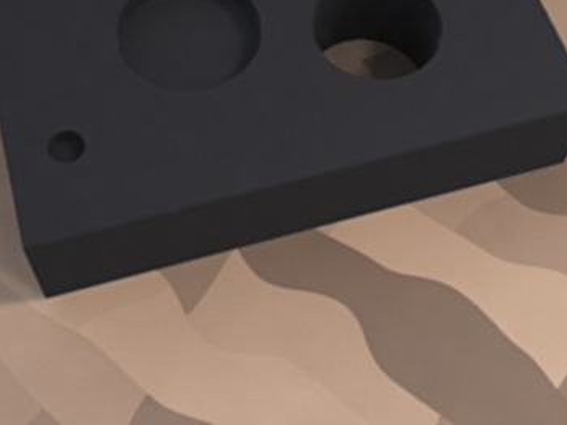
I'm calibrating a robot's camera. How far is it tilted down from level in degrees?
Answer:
64
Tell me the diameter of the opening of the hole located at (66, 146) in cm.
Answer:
0.9
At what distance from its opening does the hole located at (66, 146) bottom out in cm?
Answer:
0.4
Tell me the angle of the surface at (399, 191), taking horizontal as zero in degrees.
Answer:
90
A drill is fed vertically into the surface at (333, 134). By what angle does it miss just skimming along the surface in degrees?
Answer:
90
